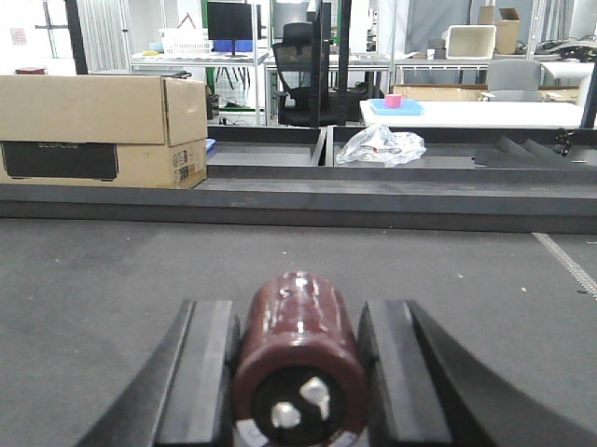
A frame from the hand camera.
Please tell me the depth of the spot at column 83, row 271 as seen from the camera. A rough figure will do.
~78 cm

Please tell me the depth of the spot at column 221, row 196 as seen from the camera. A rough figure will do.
~92 cm

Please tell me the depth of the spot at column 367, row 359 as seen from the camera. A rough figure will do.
~9 cm

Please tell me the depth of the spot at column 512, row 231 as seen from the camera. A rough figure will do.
~90 cm

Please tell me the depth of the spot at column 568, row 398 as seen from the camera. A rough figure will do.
~52 cm

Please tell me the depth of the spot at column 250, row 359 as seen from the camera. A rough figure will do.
~9 cm

